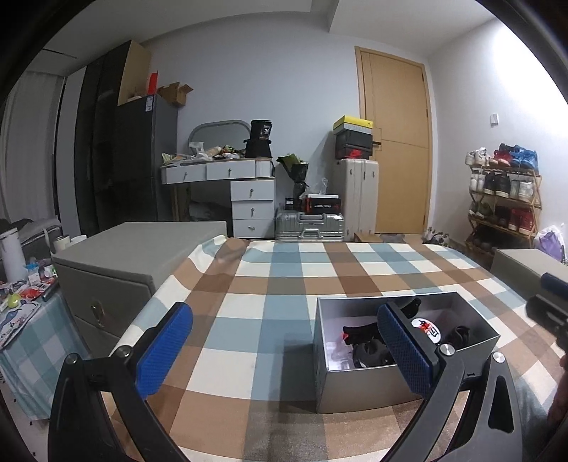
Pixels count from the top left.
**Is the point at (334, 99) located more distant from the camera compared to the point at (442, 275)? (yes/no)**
Yes.

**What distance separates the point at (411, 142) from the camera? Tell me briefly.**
Relative to the camera, the point at (411, 142) sits at a depth of 1.91 m.

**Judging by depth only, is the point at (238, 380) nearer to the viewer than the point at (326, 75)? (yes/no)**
Yes.

